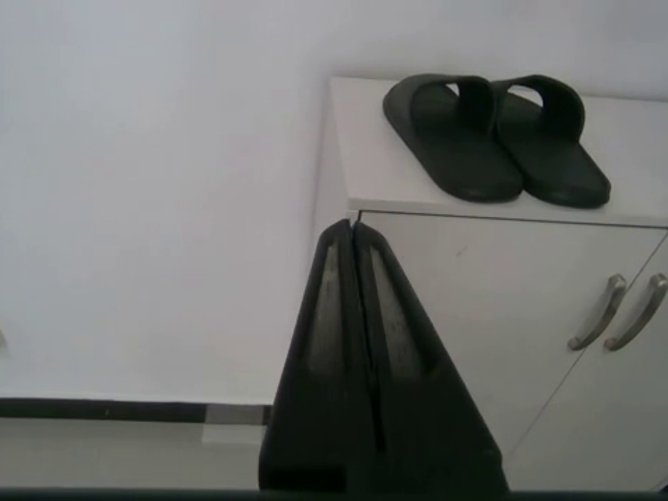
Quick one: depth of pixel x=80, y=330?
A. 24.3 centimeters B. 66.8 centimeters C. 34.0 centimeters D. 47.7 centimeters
B
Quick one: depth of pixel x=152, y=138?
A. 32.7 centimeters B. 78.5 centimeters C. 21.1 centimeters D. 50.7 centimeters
D
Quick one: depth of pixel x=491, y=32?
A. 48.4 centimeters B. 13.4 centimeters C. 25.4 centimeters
A
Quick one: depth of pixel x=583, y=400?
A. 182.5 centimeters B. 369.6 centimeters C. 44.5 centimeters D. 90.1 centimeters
C
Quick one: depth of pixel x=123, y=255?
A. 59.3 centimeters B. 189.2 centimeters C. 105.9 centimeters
A
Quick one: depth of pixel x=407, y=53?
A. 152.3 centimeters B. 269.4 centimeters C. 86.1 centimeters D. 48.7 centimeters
D
